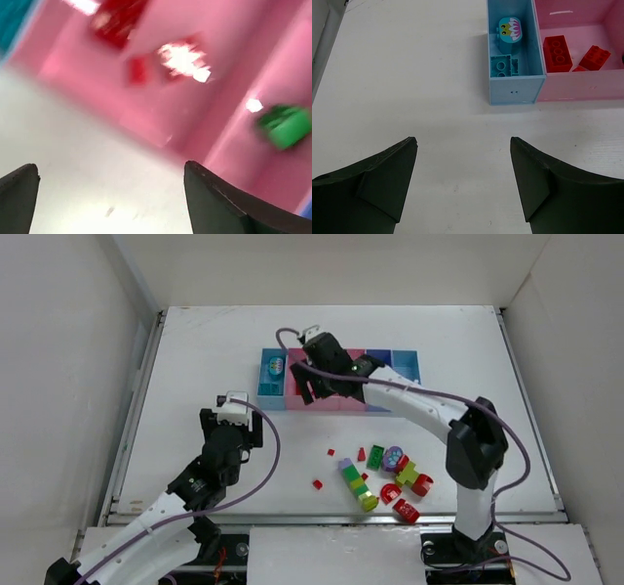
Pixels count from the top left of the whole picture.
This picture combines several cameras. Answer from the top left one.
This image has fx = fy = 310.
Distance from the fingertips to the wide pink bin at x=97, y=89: 13.0 centimeters.
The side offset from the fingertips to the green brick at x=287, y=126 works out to 13.6 centimeters right.
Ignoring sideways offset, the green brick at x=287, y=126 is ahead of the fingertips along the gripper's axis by 7.3 centimeters.
